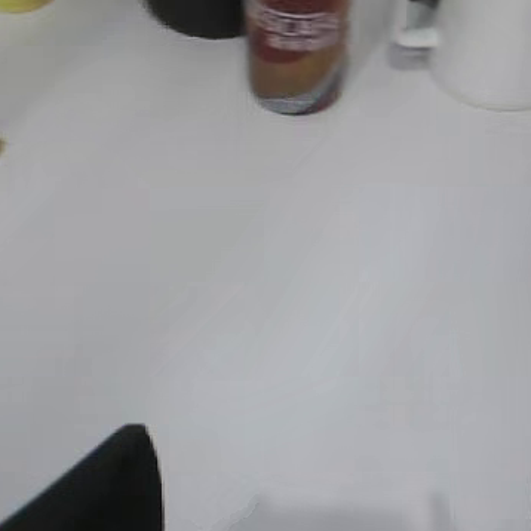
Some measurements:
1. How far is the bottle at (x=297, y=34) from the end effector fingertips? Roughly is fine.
Close to 12 inches.
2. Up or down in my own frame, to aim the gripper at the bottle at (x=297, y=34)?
Move up.
